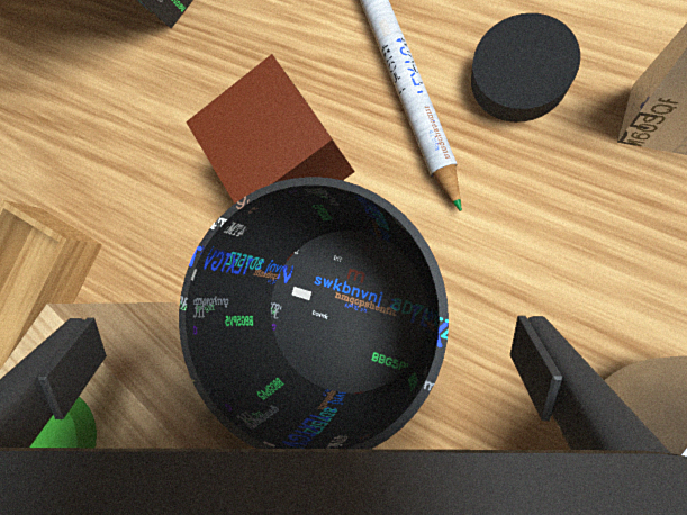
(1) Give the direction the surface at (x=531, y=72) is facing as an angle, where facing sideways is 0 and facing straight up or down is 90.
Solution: 90°
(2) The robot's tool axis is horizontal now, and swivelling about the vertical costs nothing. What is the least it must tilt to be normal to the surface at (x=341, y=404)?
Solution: 10°
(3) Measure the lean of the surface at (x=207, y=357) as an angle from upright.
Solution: 1°
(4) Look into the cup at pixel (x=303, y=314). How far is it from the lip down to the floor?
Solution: 6.3 cm
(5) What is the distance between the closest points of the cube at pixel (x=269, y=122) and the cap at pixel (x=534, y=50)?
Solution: 6.3 cm
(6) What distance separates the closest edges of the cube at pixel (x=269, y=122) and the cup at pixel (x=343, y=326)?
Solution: 0.7 cm
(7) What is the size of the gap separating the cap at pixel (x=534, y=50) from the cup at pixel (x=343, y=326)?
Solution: 6.6 cm
